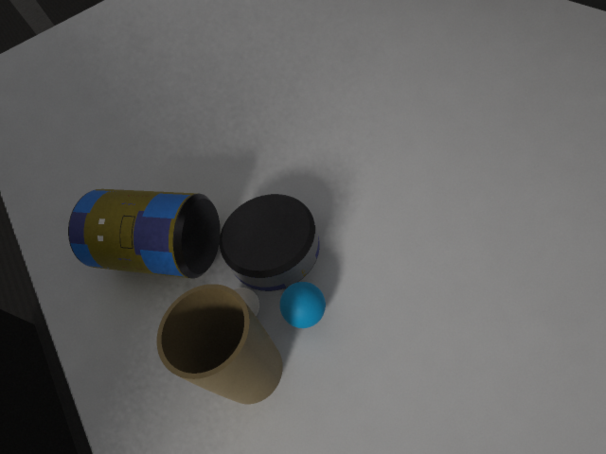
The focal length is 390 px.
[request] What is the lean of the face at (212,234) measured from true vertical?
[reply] 0 deg
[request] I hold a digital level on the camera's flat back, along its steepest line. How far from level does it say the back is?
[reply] 35 deg
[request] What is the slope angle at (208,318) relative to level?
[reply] 89 deg
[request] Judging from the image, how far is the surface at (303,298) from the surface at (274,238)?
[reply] 61 mm
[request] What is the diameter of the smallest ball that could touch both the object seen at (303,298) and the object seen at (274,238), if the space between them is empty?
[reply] 9 mm
